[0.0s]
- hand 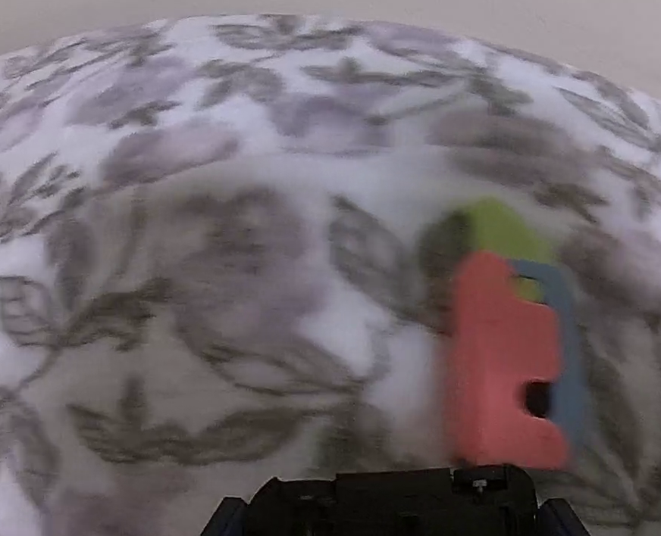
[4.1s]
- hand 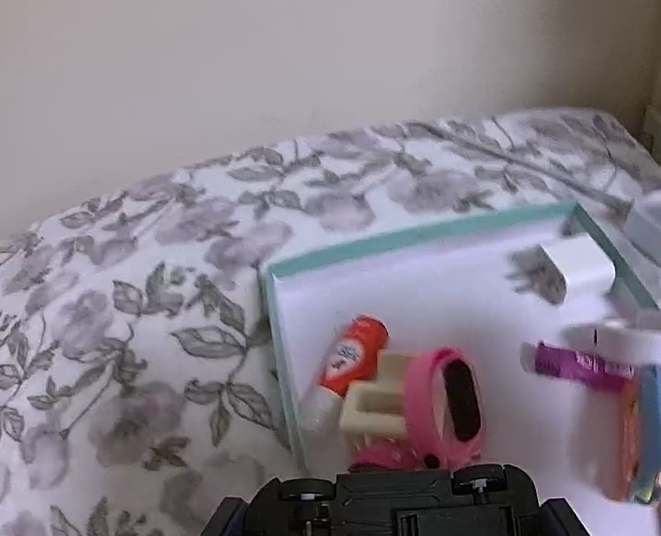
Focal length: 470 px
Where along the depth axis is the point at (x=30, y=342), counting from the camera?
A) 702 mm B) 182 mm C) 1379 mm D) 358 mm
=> D
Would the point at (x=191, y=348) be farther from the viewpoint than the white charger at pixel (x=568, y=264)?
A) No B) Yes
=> B
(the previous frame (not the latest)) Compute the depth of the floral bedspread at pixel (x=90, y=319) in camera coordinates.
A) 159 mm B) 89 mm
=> A
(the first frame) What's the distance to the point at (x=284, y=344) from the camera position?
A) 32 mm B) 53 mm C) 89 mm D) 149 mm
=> D
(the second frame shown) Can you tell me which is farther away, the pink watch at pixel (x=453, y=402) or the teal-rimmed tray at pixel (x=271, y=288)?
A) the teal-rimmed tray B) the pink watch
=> A
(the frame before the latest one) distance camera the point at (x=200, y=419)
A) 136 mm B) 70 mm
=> A
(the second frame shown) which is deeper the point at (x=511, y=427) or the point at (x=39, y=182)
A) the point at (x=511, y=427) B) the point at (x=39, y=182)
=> B
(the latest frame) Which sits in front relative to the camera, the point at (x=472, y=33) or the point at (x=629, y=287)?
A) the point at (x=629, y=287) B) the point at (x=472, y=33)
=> A
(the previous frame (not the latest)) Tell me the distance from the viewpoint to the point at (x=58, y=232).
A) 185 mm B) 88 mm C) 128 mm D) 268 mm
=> A
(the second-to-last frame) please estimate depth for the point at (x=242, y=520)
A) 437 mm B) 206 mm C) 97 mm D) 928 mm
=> C
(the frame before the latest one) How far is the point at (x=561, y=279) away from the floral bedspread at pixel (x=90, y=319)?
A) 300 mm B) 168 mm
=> B
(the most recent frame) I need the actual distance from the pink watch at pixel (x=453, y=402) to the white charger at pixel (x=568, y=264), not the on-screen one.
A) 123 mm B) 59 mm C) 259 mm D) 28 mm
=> A
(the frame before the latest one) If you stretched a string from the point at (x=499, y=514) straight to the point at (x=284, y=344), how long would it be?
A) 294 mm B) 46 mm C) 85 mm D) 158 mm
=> C
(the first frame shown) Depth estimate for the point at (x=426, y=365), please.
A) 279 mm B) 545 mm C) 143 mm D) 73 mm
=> C
